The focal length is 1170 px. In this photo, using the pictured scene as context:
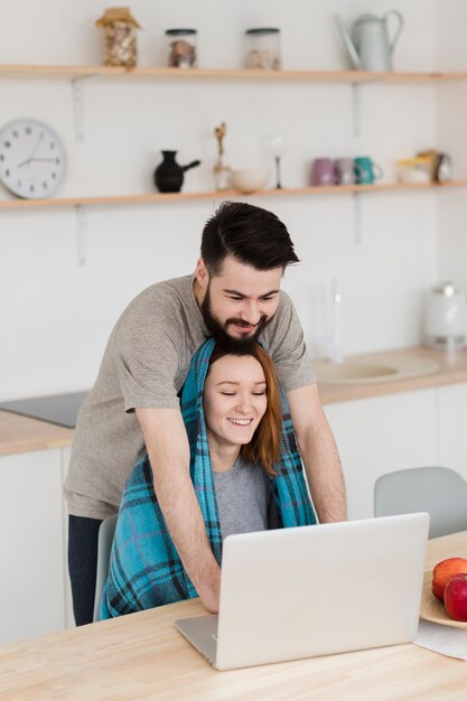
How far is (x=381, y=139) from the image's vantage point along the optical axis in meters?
4.14

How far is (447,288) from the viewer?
4.16m

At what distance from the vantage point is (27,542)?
9.47 ft

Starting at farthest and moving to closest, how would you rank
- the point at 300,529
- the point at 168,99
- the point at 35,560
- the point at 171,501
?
1. the point at 168,99
2. the point at 35,560
3. the point at 171,501
4. the point at 300,529

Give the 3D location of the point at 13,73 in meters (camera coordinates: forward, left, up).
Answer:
(3.21, 0.60, 0.76)

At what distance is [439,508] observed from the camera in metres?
2.59

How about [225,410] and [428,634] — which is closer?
[428,634]

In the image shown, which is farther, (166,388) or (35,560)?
(35,560)

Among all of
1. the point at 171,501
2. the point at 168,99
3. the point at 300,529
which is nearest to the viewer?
the point at 300,529

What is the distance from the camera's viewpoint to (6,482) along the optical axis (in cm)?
286

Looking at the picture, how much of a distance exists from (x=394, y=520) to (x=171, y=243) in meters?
2.09

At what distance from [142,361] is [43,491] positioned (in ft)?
3.26

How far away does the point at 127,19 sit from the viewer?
3.29m

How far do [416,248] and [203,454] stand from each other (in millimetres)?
2350

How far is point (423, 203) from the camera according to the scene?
168 inches

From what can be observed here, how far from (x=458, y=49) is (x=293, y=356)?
225cm

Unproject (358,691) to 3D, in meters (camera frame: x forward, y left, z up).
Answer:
(1.64, -0.18, -0.48)

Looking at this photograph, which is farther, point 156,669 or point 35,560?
point 35,560

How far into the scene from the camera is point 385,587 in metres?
1.74

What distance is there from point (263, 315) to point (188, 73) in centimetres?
158

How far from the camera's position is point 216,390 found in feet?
7.12

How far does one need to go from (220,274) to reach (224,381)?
0.24 metres

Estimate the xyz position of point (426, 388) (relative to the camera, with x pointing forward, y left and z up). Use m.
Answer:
(3.68, -0.61, -0.12)
